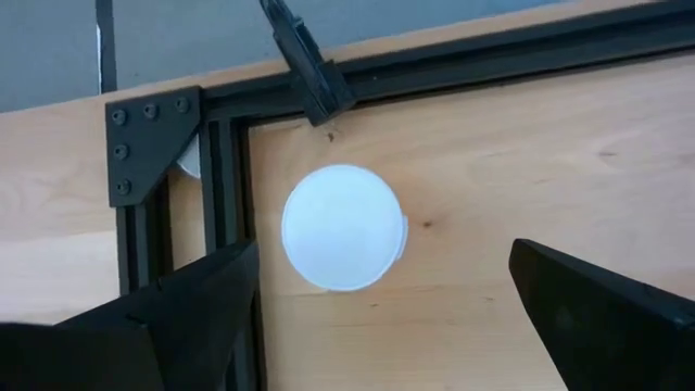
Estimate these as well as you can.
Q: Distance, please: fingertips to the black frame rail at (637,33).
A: 16.3 centimetres
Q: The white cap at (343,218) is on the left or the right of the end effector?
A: left
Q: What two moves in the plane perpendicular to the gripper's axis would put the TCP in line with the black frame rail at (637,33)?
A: right: 12.2 centimetres, up: 7.2 centimetres
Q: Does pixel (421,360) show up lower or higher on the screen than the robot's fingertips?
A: lower
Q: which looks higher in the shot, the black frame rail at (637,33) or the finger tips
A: the black frame rail at (637,33)
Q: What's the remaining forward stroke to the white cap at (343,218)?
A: 1.9 centimetres
